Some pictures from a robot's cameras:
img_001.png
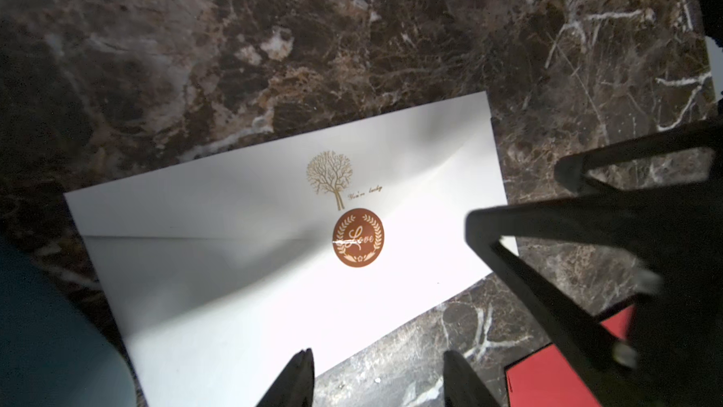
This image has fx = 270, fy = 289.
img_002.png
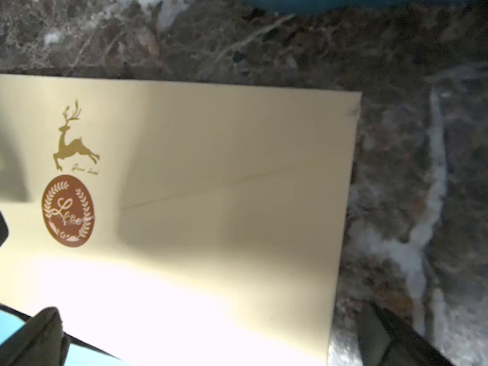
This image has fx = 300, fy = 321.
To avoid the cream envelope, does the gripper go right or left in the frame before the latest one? Right.
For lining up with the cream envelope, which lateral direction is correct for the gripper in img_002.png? Left.
